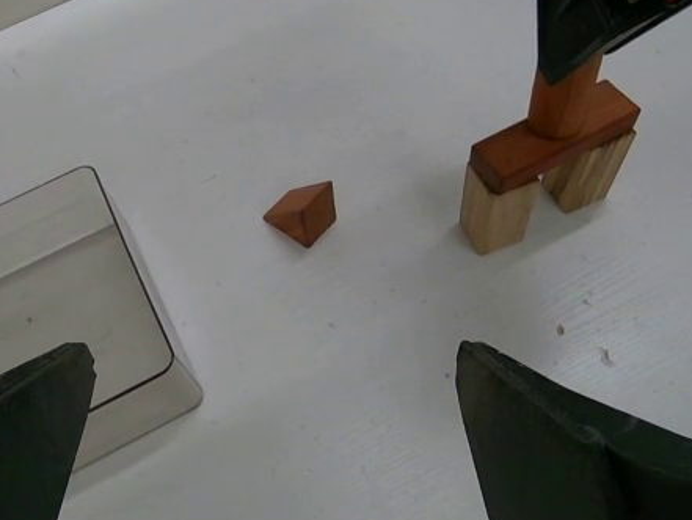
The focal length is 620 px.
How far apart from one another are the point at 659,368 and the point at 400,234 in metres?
0.166

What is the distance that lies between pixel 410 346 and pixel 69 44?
408 millimetres

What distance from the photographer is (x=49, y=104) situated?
1.620 ft

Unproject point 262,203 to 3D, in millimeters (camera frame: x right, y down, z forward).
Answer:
(-58, -39, 425)

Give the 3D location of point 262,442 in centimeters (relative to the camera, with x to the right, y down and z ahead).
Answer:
(-4.7, 10.2, 33.7)

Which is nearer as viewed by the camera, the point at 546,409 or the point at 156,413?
the point at 546,409

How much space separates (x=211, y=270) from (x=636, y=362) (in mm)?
258

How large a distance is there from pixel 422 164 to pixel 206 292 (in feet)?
0.564

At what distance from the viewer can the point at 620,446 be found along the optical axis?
8.3 centimetres

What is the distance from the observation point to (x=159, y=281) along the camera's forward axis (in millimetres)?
397

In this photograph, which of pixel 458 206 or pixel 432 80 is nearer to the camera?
pixel 458 206

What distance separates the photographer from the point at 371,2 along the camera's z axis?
1.728 feet

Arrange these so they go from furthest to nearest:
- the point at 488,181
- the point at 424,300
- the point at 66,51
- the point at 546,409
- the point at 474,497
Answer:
the point at 66,51 → the point at 424,300 → the point at 488,181 → the point at 474,497 → the point at 546,409

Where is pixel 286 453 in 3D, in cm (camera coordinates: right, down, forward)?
(-3.3, 10.7, 33.3)

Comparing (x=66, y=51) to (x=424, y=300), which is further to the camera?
(x=66, y=51)

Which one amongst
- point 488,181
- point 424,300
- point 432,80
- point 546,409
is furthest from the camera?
point 432,80

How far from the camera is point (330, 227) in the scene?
0.410 meters

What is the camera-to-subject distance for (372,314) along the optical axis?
0.375 metres

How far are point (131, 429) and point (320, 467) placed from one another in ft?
0.352

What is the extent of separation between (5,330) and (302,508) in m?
0.227

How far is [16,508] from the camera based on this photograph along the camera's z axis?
105 mm

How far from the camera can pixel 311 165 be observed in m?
0.439

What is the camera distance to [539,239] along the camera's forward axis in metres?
0.395
